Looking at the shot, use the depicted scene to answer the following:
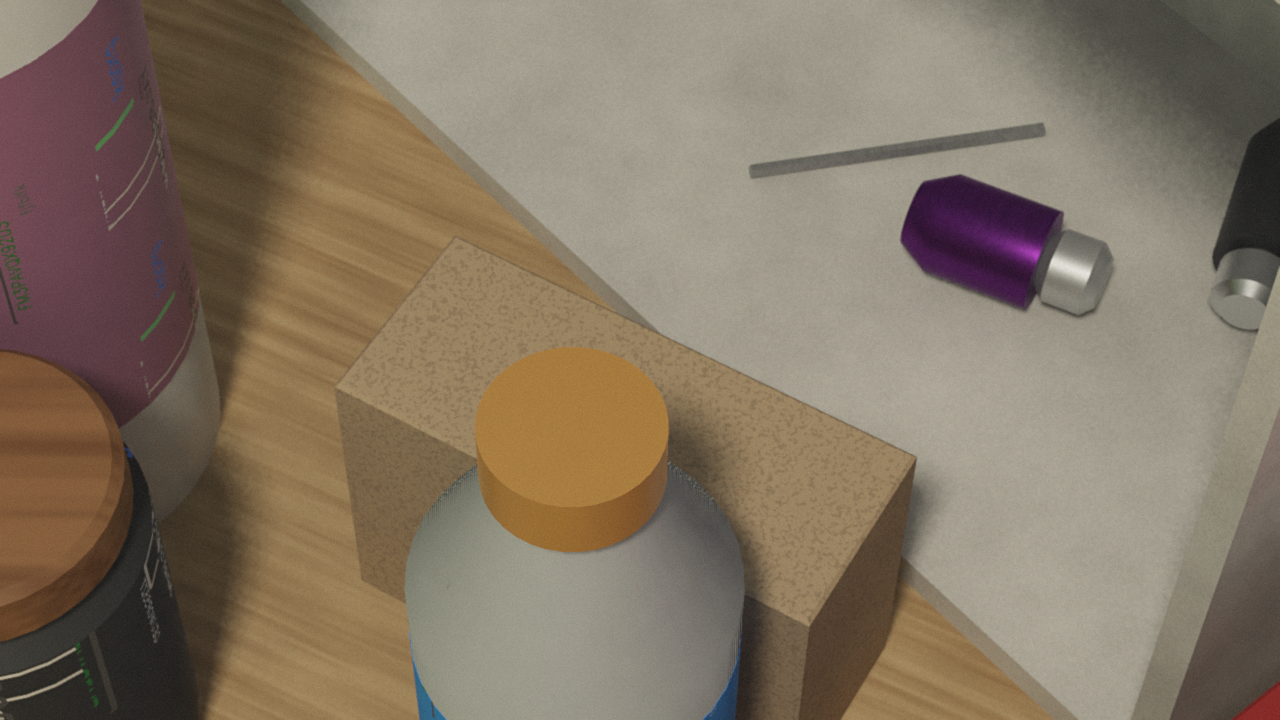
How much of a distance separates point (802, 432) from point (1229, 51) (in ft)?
0.67

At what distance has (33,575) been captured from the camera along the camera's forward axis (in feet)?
1.54

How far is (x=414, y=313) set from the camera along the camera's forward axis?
531 mm

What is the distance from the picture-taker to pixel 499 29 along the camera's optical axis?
663 mm

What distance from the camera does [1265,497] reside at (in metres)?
0.47

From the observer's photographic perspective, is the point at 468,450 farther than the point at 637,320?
No

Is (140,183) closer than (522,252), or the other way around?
(140,183)

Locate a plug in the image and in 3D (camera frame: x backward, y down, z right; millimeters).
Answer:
(1003,245), at (-599, -25, 80)

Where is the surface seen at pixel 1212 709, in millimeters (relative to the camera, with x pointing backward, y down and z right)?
(-543, 70, 114)

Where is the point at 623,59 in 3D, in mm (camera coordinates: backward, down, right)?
(-657, -72, -4)

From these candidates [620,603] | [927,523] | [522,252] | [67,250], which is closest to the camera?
[620,603]

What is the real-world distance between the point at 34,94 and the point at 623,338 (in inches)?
4.85

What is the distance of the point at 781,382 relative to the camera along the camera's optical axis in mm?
603

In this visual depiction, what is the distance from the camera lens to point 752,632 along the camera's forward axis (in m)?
0.51

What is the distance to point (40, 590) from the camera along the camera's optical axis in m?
0.47

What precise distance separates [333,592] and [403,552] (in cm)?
2.8

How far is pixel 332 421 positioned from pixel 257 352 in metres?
0.03

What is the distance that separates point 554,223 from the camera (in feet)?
2.06
